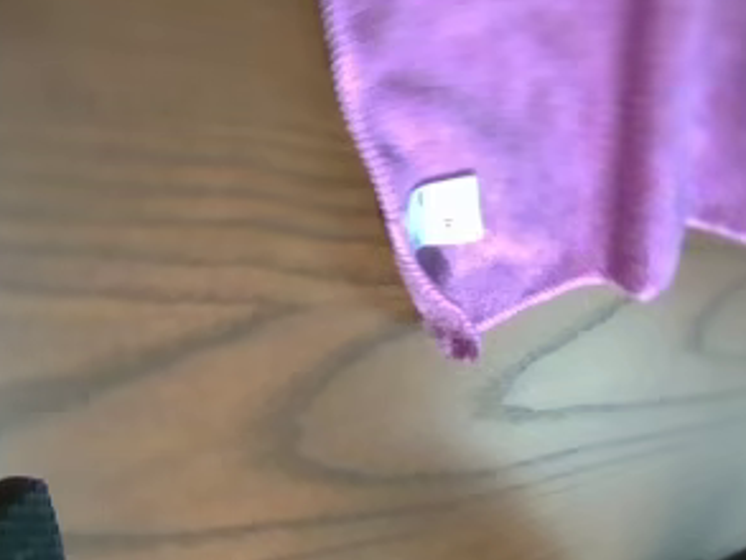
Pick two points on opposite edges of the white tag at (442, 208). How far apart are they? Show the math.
Physical size ≈ 2.0 cm
Edge pixels: (440, 181), (446, 241)
Size in pixels = √((446 - 440)² + (241 - 181)²) = 60 px
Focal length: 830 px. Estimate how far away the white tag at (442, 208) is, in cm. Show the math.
Depth = focal length × physical size / size in pixels = 830 × 2.0 / 60 = 27.7 cm
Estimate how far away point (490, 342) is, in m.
0.305
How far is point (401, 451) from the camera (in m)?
0.292
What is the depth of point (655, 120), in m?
0.276
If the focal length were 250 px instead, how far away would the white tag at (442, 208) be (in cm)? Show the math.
Depth = focal length × physical size / size in pixels = 250 × 2.0 / 60 = 8.3 cm
